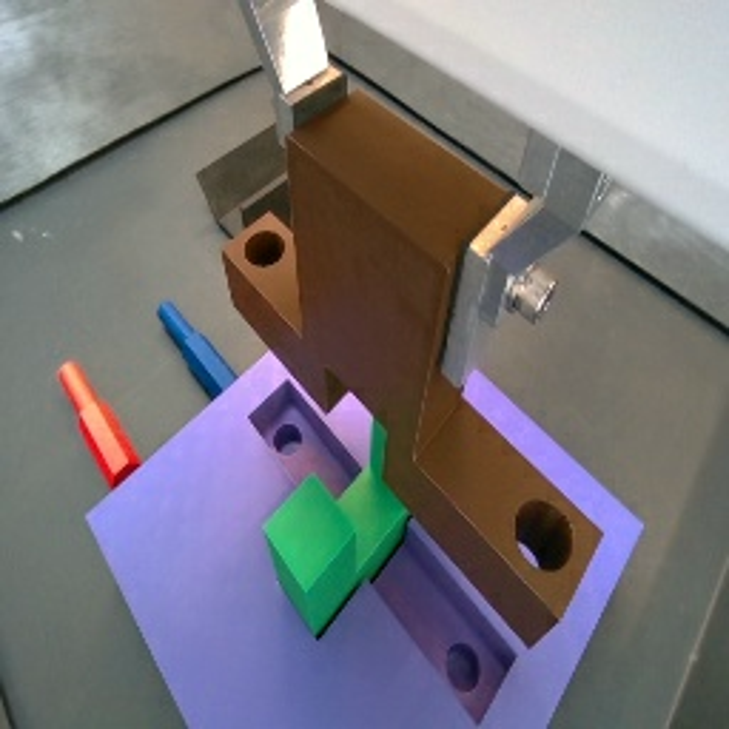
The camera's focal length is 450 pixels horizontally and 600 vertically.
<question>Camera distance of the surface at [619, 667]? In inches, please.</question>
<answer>Approximately 10.6 inches.</answer>
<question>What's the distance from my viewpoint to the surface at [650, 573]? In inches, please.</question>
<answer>Around 11.6 inches.</answer>
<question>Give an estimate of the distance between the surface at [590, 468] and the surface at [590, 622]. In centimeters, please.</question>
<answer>About 12.1 centimeters apart.</answer>
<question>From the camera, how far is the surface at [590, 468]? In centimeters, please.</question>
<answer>That's 33.0 centimeters.</answer>
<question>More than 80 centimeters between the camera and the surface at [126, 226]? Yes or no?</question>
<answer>No</answer>
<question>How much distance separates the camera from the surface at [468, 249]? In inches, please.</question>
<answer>4.6 inches from the camera.</answer>
